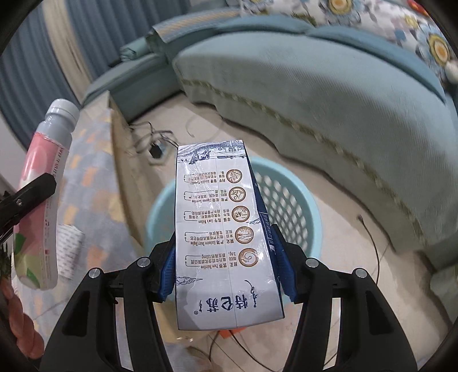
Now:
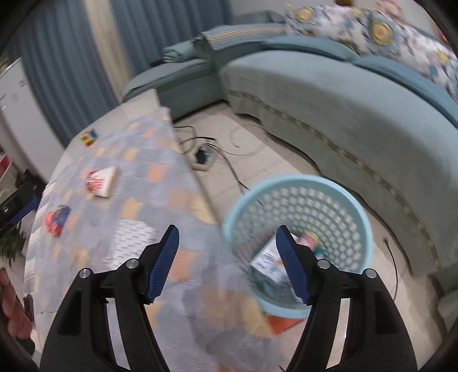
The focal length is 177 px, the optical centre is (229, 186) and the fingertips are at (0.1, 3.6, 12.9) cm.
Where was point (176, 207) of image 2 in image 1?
[97, 209]
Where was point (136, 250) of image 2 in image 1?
[68, 253]
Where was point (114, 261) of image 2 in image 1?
[55, 264]
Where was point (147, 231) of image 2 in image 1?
[76, 234]
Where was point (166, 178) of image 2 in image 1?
[94, 182]
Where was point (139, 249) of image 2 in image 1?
[70, 251]
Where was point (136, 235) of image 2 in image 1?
[68, 239]
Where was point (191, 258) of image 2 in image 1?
[104, 257]
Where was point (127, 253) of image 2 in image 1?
[62, 255]
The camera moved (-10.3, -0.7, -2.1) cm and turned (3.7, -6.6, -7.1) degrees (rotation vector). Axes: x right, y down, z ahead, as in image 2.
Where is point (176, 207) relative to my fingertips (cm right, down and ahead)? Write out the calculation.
Same point in image 1: (97, 209)
Lens distortion: too large to triangulate
Estimated depth ~ 26.2 cm
Right of the camera ~ -8.2 cm
Down from the camera ~ 3.3 cm
Offset = (right, down, depth) - fingertips = (-8.2, 3.3, 26.2) - (0.1, 3.6, 12.9) = (-8.3, -0.3, 13.3) cm
Between the fingers? no
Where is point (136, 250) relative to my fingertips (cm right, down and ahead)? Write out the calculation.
Same point in image 1: (68, 253)
Lens distortion: too large to triangulate
Estimated depth ~ 21.3 cm
Right of the camera ~ -13.2 cm
Down from the camera ~ 9.1 cm
Offset = (right, down, depth) - fingertips = (-13.2, 9.1, 21.3) - (0.1, 3.6, 12.9) = (-13.3, 5.5, 8.4) cm
Between the fingers? no
